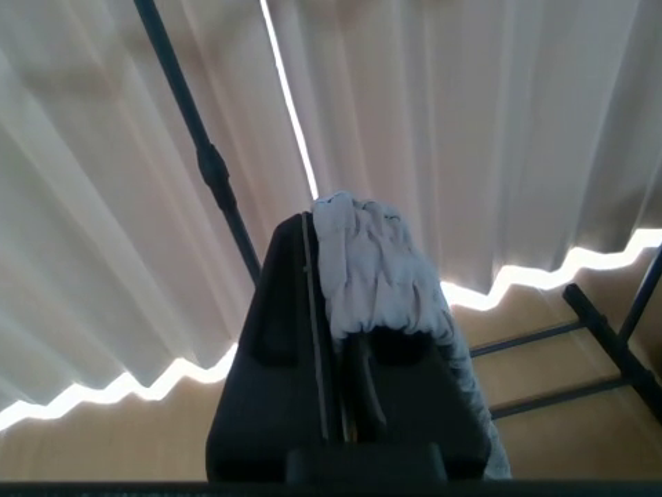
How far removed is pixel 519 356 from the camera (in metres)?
1.150

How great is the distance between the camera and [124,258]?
2.946 feet

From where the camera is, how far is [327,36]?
2.366ft

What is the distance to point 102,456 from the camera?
112.6 centimetres

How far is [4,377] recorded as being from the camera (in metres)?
1.075

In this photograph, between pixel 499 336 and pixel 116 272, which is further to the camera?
pixel 499 336

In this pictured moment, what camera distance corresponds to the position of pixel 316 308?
0.085 m

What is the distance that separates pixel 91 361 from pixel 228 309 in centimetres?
37.6

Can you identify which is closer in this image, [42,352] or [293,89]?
[293,89]

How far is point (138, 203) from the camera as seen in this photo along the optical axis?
0.824 metres

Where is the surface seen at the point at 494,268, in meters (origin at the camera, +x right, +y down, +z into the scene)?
(0.402, 0.049, 1.158)

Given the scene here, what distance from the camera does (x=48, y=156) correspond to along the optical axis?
72.1cm

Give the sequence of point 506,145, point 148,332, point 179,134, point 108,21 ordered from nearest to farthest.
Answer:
point 108,21 → point 179,134 → point 506,145 → point 148,332

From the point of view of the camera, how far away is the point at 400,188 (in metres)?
0.925

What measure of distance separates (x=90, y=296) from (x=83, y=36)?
0.559m

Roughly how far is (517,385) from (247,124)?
0.864 metres

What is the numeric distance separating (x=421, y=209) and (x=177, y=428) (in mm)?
837

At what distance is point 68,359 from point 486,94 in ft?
3.641

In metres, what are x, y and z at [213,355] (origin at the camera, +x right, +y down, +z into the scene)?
(-0.320, 0.287, 1.181)

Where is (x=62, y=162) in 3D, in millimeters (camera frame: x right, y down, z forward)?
(-465, -150, 728)

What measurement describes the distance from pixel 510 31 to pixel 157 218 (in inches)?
27.90

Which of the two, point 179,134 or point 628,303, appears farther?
point 628,303

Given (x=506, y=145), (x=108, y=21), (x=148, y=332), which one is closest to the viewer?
(x=108, y=21)
